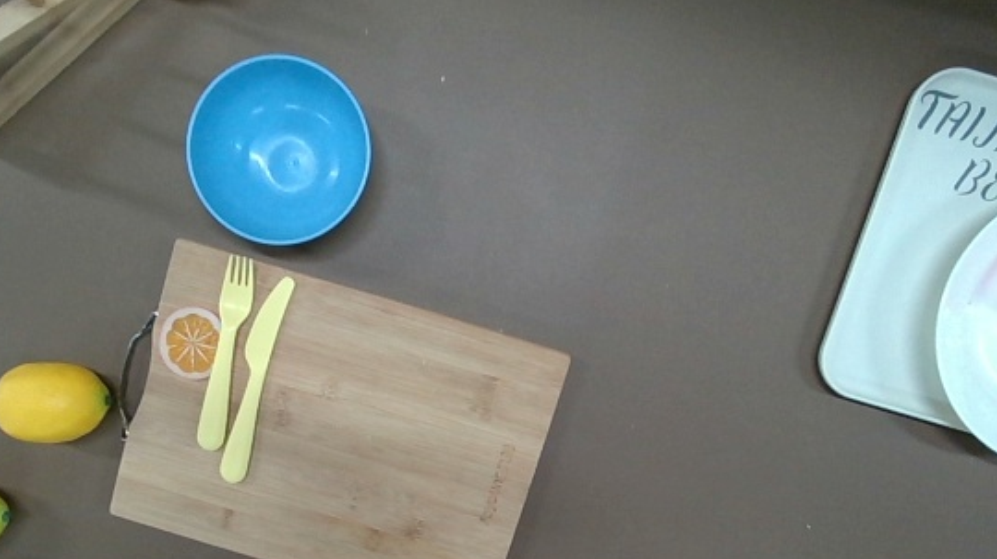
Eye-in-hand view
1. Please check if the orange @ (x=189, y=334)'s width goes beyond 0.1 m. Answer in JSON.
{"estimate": false}
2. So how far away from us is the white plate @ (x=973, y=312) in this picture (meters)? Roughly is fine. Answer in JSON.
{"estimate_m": 0.57}
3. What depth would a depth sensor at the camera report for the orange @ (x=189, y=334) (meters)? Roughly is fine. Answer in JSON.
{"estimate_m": 0.58}
